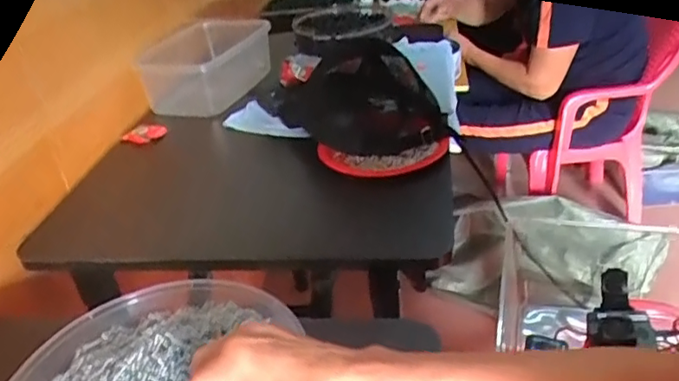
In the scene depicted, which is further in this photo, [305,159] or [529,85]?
[529,85]

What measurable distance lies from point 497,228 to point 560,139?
29.5 cm

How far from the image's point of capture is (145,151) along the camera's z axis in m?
0.996

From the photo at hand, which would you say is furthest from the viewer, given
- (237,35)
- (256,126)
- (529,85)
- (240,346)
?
(529,85)

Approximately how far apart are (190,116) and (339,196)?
27.9cm

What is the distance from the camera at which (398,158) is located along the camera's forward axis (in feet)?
2.396

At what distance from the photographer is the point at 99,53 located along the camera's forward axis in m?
0.863

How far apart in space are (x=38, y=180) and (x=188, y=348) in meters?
0.431

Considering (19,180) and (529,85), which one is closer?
(19,180)

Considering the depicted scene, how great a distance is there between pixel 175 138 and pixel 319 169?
0.273 meters

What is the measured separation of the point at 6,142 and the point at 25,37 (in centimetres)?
13.7

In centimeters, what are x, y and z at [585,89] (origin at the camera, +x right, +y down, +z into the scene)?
(62.2, -25.5, 146.4)

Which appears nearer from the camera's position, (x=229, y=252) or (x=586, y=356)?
(x=586, y=356)

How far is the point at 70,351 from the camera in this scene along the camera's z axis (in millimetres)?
495

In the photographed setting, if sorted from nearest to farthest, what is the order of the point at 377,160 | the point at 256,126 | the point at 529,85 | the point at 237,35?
the point at 377,160 → the point at 256,126 → the point at 237,35 → the point at 529,85

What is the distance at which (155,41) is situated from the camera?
96.4cm

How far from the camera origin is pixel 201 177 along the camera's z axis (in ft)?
3.305

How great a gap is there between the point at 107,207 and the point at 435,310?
0.862 metres

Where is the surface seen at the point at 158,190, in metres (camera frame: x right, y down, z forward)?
(-0.322, -0.001, 1.036)

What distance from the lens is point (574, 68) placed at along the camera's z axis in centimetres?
154.8

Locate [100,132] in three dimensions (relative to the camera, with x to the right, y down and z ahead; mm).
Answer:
(-362, -89, 881)

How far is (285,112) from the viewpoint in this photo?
0.856m

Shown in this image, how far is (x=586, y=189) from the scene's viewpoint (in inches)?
77.92
